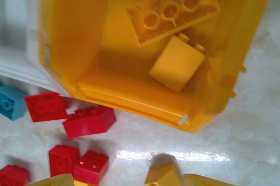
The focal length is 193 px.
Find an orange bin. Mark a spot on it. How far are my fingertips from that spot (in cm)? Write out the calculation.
Where the fingertips would meet: at (128, 183), depth: about 9.3 cm
Orange bin: at (92, 64), depth: about 18.8 cm
Forward = object depth - fingertip depth = 18.8 - 9.3 = 9.5 cm
Right of the fingertips: about -3.4 cm
Down from the fingertips: about -8.0 cm
Total distance = sqrt(forward^2 + right^2 + down^2) = sqrt(9.5^2 + (-3.4)^2 + (-8.0)^2) = 12.9 cm
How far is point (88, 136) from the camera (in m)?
0.238
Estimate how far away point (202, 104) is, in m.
0.121
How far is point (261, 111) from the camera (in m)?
0.171
